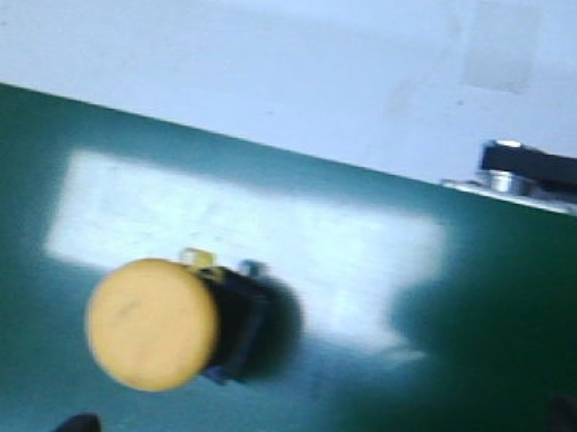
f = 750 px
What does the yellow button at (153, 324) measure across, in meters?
approx. 0.032 meters
